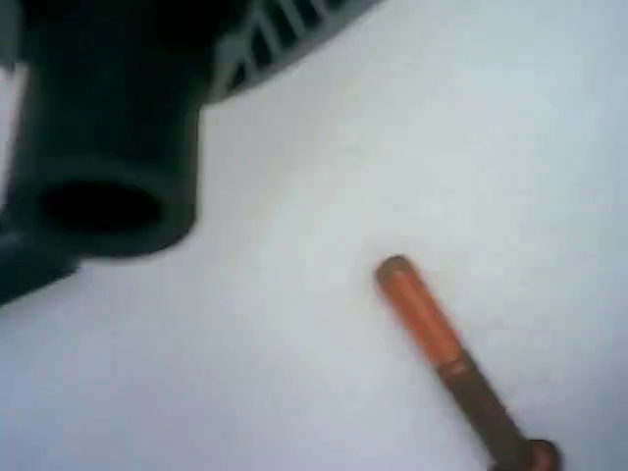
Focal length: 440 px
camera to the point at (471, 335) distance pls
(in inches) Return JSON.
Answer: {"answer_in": 8.2}
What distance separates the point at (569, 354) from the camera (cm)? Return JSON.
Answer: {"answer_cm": 20.1}
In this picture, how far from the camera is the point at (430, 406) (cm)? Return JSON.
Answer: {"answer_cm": 19.8}
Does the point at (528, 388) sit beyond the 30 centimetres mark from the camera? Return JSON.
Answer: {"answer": false}
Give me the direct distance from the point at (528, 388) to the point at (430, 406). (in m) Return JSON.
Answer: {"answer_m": 0.044}
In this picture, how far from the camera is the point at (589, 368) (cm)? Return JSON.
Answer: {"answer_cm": 19.8}
